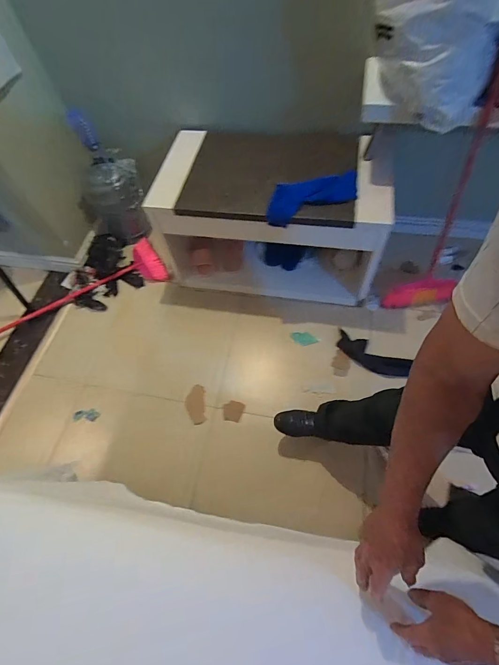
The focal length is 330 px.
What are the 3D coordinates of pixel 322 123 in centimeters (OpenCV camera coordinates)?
(36.1, -103.1, 161.4)

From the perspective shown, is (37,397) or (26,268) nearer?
(37,397)

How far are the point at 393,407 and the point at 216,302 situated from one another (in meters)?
0.966

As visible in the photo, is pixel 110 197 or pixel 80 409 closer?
pixel 80 409

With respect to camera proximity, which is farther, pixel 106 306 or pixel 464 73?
pixel 106 306

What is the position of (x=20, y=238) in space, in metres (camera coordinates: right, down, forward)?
(-1.074, -0.439, 1.536)

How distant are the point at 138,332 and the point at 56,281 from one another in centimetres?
56.5

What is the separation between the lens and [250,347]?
149.5 centimetres

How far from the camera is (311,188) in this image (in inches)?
49.94

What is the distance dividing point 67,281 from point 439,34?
1.754m

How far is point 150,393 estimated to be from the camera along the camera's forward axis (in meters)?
1.422

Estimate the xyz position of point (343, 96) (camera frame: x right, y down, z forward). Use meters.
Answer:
(0.429, -1.076, 1.496)

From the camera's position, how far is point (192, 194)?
1309mm

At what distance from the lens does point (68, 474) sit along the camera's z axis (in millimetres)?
1063

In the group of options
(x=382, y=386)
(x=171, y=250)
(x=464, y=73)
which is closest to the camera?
(x=464, y=73)

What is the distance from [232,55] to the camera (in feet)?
3.626

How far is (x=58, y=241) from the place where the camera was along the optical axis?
1599mm

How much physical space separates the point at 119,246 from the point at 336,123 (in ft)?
4.193

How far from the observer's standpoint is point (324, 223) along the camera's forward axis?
4.000ft

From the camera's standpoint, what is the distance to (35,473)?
0.964m

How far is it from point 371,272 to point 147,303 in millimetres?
1047

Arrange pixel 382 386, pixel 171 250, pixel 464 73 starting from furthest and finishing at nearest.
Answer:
pixel 171 250, pixel 382 386, pixel 464 73

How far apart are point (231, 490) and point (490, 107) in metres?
1.591
